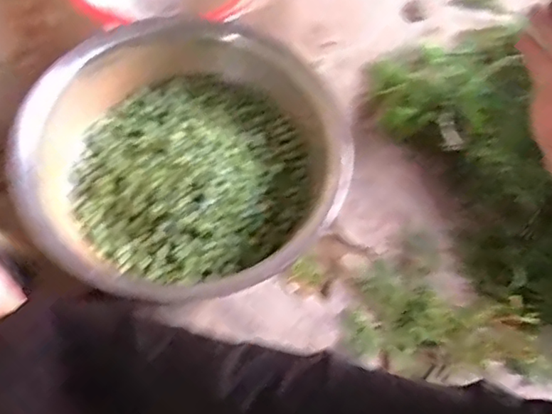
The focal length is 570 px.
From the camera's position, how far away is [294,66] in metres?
0.90

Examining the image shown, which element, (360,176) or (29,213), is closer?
(29,213)

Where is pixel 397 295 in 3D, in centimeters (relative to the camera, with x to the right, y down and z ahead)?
(18.3, 13.3, 87.8)

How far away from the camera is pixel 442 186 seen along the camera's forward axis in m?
0.94

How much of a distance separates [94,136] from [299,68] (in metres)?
0.35

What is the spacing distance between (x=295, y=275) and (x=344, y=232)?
4.74 inches

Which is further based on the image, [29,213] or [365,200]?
[365,200]

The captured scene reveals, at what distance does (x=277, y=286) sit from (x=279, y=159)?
194 millimetres

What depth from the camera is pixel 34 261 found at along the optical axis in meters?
0.70

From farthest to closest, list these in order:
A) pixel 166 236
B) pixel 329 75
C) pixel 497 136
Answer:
1. pixel 329 75
2. pixel 497 136
3. pixel 166 236

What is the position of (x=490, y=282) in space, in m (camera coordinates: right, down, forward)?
(0.316, 0.110, 0.869)

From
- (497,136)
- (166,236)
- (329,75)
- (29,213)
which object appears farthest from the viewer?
(329,75)

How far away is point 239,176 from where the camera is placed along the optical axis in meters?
0.84

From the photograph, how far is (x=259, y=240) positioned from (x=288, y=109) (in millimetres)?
224

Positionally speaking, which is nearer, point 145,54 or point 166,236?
point 166,236

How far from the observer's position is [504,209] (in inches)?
35.26

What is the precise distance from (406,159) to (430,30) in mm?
304

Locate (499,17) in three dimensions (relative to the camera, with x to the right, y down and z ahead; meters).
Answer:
(0.436, -0.371, 1.131)

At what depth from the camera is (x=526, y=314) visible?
2.687ft

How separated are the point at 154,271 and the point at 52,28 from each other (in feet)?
1.61

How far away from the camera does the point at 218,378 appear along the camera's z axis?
1.791 ft

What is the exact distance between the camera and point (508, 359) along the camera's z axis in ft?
2.68

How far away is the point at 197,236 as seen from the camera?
818 millimetres
